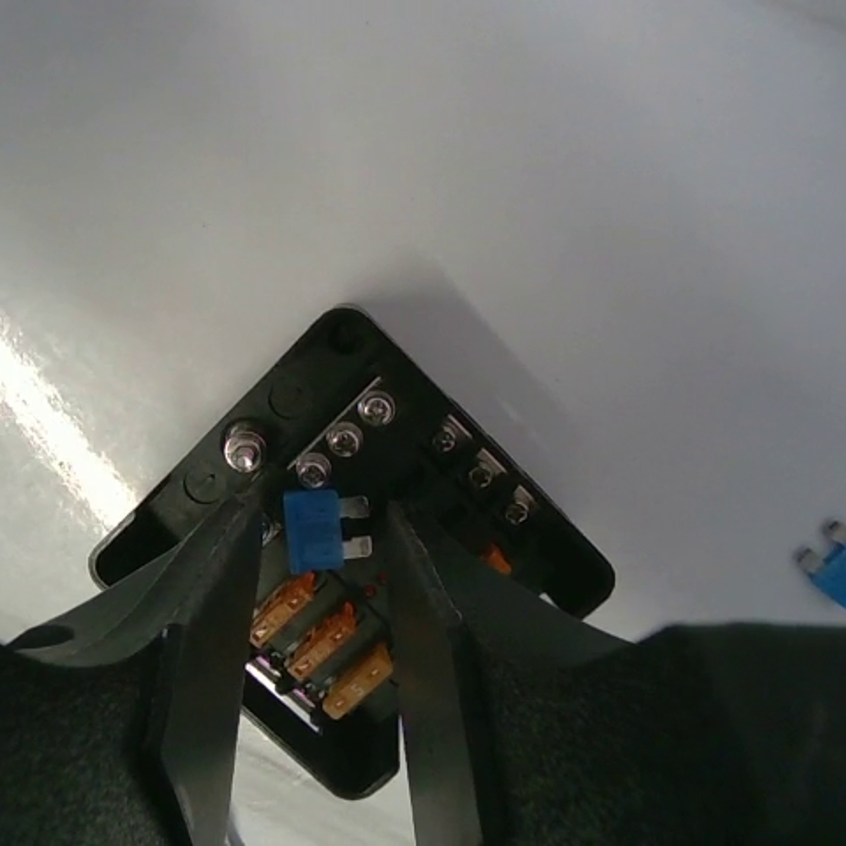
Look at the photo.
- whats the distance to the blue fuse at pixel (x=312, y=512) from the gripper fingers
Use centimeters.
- From the end effector fingertips to the blue fuse at pixel (x=312, y=512) it is 0.1cm.
